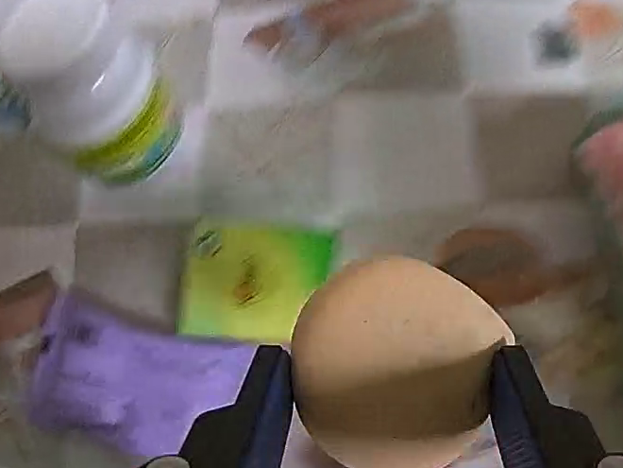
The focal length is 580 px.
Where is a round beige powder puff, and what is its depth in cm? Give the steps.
Location: (395, 346)
Endpoints: (301, 312), (481, 422)
Size in the image = sqrt((481 - 301)^2 + (422 - 312)^2) = 211 px
Physical size: about 4.4 cm
Distance = focal length * physical size / size in the image = 580 * 4.4 / 211 = 12.1 cm
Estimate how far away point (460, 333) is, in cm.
11.5
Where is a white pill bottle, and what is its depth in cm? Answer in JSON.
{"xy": [102, 103], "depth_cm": 22.1}
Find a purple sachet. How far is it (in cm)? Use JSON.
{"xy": [133, 389], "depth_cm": 22.4}
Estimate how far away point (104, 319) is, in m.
0.239
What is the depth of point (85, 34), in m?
0.195
